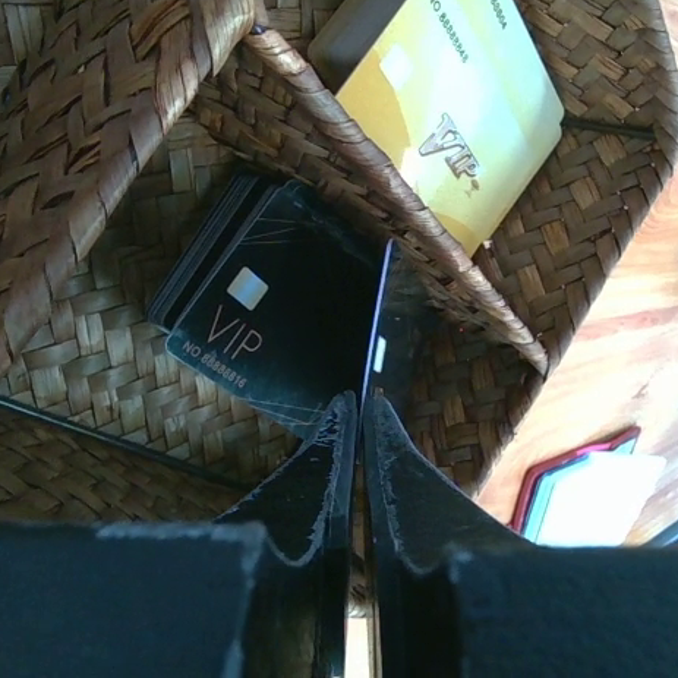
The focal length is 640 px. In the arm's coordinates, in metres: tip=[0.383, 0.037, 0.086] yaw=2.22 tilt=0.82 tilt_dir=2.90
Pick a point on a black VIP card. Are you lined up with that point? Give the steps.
Black VIP card: pixel (270, 333)
Where the gripper would land, going straight down: (256, 342)
Gap right in the image ≈ 0.005 m
Gap up in the image ≈ 0.001 m
Image right, in the arm's axes = (cos(yaw), sin(yaw)) = (cos(2.22), sin(2.22)) = (-0.605, 0.797)
Image up, in the arm's axes = (-sin(yaw), cos(yaw)) = (-0.797, -0.605)
Move = gap right × image right + gap up × image up = 0.005 × (-0.605, 0.797) + 0.001 × (-0.797, -0.605) = (-0.004, 0.003) m
Goal = tip + move = (0.383, 0.037) + (-0.004, 0.003) = (0.379, 0.040) m
Length of the move = √((-0.004)² + 0.003²) = 0.005 m
Lined up (within 0.02 m)? 0.005 < 0.02, so yes
